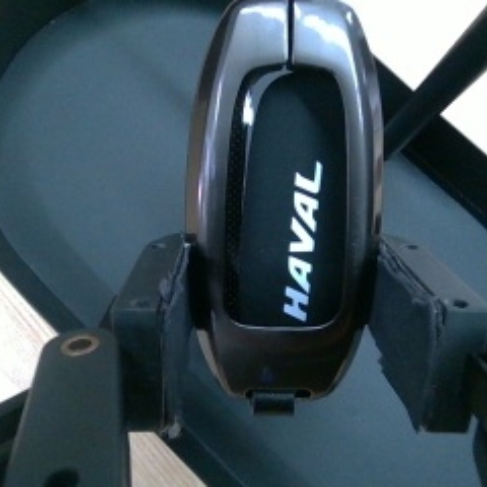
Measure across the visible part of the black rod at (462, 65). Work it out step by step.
Physical size ≈ 1.1 cm
Edge pixels: (449, 51), (475, 79)
Size in the image = √((475 − 449)² + (79 − 51)²) = 38 px
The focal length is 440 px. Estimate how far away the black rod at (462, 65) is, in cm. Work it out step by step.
Depth = focal length × physical size ÷ size in the image = 440 × 1.1 ÷ 38 = 12.7 cm
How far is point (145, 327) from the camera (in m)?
0.070
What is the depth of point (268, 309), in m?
0.091
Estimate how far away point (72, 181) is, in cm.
18.9
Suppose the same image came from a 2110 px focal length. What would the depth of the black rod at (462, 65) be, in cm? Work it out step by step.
Depth = focal length × physical size ÷ size in the image = 2110 × 1.1 ÷ 38 = 61.1 cm
